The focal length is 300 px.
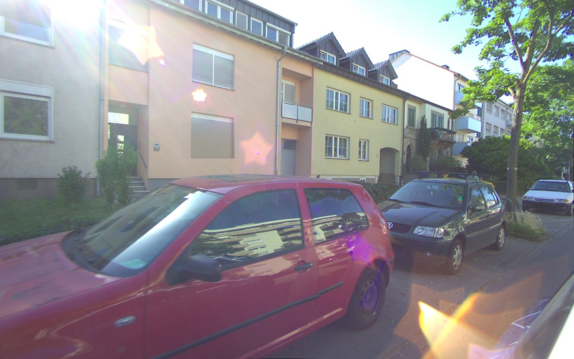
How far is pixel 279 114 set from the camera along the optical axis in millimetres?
16494

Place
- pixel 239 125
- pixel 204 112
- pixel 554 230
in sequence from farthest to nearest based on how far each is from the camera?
pixel 239 125 → pixel 204 112 → pixel 554 230

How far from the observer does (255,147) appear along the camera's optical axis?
1558 cm

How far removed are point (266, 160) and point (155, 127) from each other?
5.91 meters

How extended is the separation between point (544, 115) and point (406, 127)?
9447 millimetres

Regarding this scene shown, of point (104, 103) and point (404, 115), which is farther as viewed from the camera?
point (404, 115)

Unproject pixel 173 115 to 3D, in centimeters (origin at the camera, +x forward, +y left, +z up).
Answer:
(1281, 472, 253)

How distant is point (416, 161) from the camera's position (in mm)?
24673

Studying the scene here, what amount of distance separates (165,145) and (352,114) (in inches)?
517

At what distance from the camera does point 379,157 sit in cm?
2311

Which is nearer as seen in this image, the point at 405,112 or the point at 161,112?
the point at 161,112

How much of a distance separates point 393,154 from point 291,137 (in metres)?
12.0

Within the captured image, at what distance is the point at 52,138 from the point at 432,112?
1116 inches

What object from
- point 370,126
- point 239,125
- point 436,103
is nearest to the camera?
point 239,125

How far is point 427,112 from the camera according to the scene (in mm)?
27108

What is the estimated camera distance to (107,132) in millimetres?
12758

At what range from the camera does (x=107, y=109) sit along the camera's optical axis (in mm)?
12715

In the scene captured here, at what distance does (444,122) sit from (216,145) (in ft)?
81.9

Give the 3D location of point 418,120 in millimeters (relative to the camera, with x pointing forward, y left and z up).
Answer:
(27348, -12455, 4940)

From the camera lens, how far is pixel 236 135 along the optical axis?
48.7 ft

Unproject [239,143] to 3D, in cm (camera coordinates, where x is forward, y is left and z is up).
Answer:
(1496, 219, 157)

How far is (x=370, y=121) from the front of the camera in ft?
73.0
